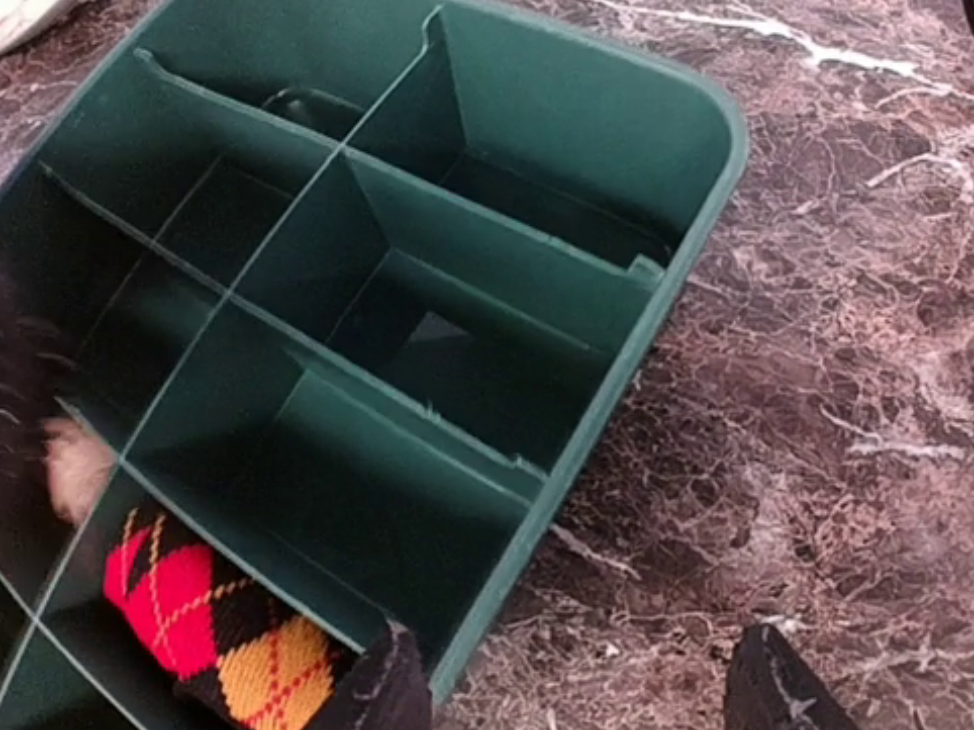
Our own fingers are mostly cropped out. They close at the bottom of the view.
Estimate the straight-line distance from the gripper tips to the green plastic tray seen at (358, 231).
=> 19.1 centimetres
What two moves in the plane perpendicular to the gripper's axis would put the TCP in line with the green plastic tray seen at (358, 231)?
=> left by 7.9 centimetres, up by 2.2 centimetres
